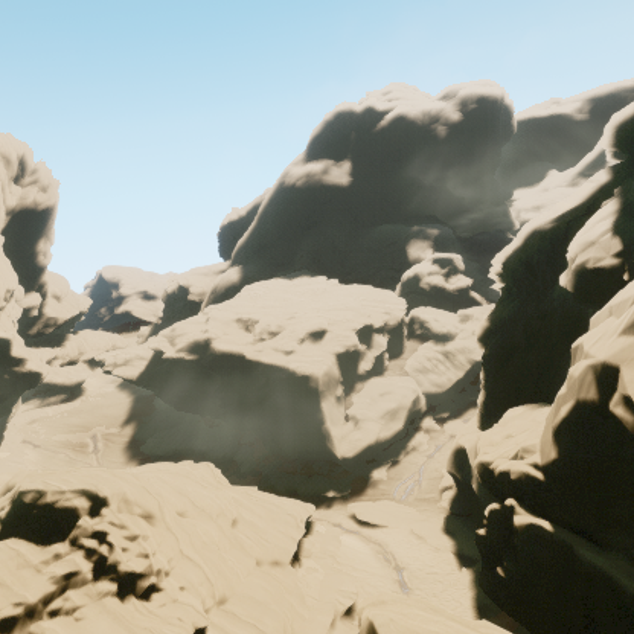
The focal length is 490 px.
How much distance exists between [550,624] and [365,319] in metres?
38.2

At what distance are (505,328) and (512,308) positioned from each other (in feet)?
4.02

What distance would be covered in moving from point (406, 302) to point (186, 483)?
37804 mm

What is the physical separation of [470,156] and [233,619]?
7880 cm

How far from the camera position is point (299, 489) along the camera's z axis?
42.6m

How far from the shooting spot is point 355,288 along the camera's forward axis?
207ft

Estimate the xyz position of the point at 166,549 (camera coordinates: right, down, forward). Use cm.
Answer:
(-661, 1013, 2058)

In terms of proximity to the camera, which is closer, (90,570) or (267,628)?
(90,570)

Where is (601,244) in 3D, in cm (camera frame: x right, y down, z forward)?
(1171, -304, 2211)

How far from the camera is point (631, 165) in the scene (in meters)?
24.7

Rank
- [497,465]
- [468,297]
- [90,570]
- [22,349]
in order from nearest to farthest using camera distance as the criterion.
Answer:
1. [90,570]
2. [497,465]
3. [22,349]
4. [468,297]

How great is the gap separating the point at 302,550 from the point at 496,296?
150 ft

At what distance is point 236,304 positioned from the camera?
60.3m

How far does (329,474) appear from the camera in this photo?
43.3 meters

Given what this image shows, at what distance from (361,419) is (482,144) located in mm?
57809

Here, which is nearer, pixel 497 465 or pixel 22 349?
pixel 497 465

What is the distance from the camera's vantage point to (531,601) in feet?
56.9

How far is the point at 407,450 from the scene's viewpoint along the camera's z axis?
44.9 metres

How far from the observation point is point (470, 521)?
35.0m

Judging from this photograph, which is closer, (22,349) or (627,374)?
(627,374)

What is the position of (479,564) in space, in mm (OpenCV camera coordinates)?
(9374, 14679, 30339)

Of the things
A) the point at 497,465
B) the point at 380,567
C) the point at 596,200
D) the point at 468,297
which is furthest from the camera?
the point at 468,297

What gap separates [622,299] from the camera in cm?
1781
